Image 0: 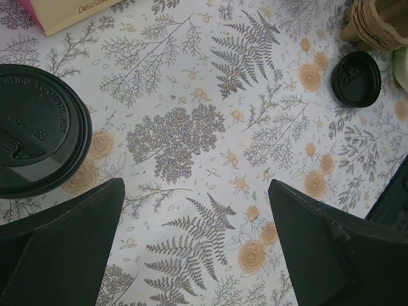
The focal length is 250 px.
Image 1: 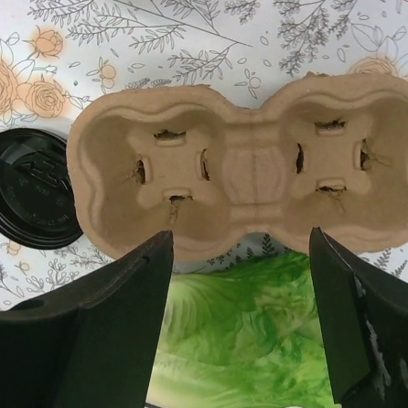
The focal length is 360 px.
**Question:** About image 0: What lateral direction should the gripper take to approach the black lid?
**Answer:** left

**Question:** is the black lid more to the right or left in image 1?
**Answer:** left

